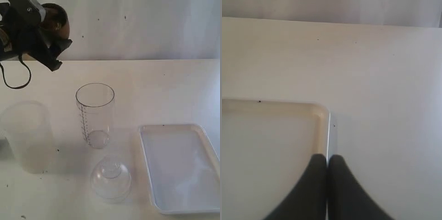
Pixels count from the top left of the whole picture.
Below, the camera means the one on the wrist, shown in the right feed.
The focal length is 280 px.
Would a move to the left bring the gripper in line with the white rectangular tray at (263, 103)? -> Yes.
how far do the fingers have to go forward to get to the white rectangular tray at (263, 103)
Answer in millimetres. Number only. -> 288
